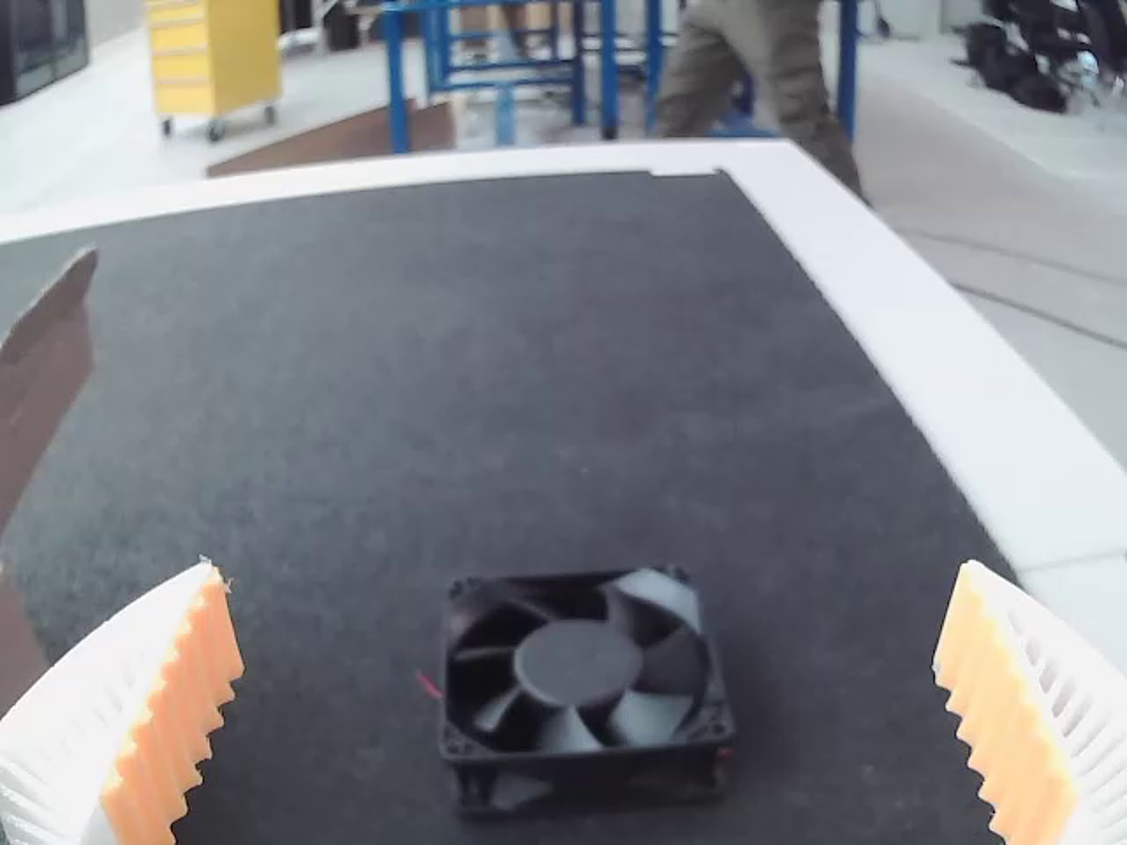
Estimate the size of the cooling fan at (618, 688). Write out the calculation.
Real size ≈ 9.1 cm
Endpoints: (445, 699), (721, 682)
Size in pixels = √((721 - 445)² + (699 - 682)²) = 277 px
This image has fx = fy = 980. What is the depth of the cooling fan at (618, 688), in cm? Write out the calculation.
Distance = focal length × real size / size in pixels = 980 × 9.1 / 277 = 32.2 cm
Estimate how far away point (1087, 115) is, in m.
5.29
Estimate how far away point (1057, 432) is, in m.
0.53
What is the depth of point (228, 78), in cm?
416.8
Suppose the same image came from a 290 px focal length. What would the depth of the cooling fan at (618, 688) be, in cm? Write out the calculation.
Distance = focal length × real size / size in pixels = 290 × 9.1 / 277 = 9.5 cm
